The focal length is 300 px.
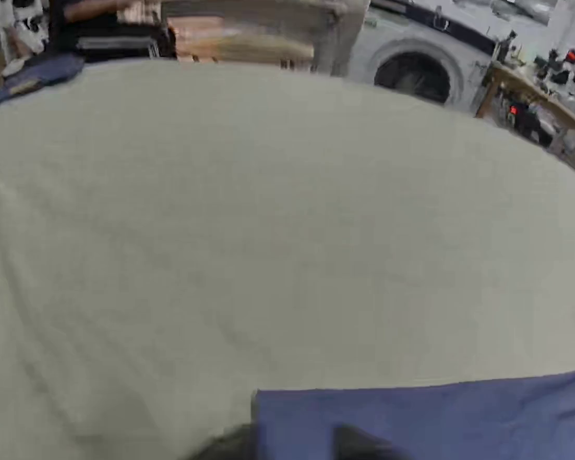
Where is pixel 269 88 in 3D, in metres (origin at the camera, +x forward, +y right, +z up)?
(0.557, -0.035, 0.282)

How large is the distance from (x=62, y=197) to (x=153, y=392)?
237 millimetres

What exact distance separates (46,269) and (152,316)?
0.385 ft

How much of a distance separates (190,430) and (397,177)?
37.5cm

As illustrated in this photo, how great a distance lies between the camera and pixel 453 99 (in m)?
1.180

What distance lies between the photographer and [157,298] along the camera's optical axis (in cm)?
20.7

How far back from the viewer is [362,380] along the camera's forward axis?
0.607 feet

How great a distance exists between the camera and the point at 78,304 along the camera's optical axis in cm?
18.9

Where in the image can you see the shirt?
[468, 445]

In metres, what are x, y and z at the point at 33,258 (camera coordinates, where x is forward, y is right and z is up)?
(0.208, -0.231, -0.012)

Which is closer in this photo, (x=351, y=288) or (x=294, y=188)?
(x=351, y=288)

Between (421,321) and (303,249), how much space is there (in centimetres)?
12.2

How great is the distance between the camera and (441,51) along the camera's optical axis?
3.356ft

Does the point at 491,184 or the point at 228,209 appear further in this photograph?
the point at 491,184

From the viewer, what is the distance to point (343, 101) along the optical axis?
567mm

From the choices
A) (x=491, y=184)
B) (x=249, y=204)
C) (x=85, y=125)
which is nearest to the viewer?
(x=249, y=204)

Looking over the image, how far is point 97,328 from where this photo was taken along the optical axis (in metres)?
0.179

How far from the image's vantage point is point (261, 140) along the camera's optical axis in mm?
393
